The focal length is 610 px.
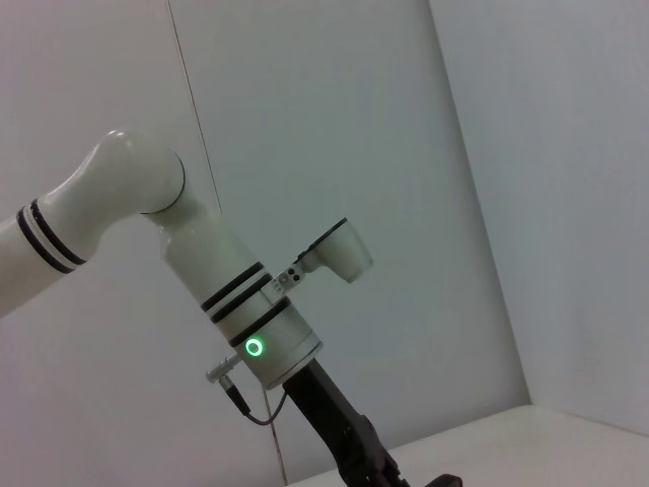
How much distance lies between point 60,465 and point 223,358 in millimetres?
249

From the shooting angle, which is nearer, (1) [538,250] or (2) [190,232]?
(2) [190,232]

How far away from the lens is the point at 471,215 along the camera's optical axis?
0.96m

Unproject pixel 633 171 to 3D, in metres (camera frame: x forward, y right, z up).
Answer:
(0.653, 0.318, 0.077)

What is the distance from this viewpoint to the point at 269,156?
2.950 ft

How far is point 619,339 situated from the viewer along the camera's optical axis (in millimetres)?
727

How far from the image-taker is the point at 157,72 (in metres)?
0.87

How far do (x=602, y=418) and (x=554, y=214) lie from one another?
0.872 feet

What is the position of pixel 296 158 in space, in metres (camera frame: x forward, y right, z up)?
(0.908, -0.052, 0.128)

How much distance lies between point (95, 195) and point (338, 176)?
1.714 ft

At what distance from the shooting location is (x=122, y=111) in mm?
855

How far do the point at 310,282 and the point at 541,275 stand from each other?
32.3 centimetres

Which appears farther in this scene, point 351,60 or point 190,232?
point 351,60

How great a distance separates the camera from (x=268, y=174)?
89.8 centimetres

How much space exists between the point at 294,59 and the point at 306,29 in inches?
1.86

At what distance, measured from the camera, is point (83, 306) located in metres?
0.83

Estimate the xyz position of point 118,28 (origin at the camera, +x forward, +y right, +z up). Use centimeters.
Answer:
(85.4, -29.4, 29.8)

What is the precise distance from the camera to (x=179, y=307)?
33.93 inches

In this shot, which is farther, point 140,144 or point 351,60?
point 351,60

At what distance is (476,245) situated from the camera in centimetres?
95.9

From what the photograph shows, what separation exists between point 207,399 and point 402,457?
0.927 feet
